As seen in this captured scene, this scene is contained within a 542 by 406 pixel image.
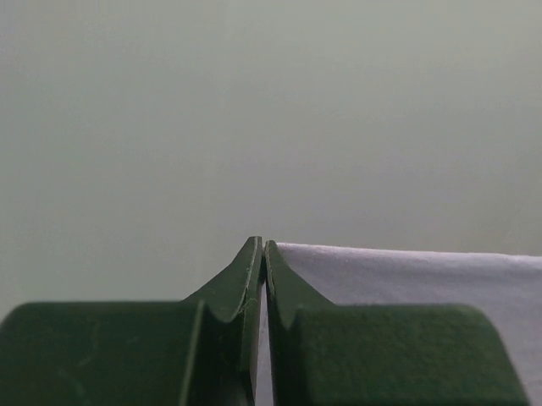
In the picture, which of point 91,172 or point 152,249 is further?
point 152,249

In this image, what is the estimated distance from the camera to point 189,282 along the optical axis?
0.431 metres

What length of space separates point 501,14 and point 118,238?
0.589m

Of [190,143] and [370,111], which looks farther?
[370,111]

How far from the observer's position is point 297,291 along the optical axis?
8.6cm

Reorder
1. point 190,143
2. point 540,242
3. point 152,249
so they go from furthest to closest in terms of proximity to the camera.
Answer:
point 540,242 > point 152,249 > point 190,143

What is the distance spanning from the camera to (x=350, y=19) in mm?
360

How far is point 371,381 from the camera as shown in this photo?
0.096 ft

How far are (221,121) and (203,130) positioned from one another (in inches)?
0.84

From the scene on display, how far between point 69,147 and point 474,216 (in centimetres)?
75.0

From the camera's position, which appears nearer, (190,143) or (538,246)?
(190,143)

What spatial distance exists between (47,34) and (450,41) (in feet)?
1.541

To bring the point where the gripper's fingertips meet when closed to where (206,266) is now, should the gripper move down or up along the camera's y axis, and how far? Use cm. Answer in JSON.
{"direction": "down", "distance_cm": 6.0}

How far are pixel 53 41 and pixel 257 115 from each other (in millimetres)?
193

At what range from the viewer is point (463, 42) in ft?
1.498

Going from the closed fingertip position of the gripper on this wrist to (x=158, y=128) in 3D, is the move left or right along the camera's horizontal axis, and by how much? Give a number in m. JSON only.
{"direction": "left", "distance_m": 0.101}

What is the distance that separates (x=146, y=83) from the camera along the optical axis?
0.975ft

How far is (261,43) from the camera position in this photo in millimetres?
328

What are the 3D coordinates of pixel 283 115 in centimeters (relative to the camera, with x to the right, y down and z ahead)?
(2.2, -10.4, 37.9)

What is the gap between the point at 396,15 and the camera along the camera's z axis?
0.386 meters

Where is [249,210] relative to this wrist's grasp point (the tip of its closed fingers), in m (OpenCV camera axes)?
(-0.018, -0.013, 0.273)

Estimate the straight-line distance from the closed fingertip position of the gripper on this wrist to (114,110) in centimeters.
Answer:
22.3

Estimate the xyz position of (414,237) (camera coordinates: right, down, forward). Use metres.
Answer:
(0.287, 0.060, 0.632)

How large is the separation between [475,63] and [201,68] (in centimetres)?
42.1

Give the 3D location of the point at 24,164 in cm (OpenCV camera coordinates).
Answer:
(-20.7, -3.6, 28.2)

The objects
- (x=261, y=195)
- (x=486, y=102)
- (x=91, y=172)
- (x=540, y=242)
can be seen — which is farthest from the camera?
(x=540, y=242)

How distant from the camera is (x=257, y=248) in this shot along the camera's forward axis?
0.424ft
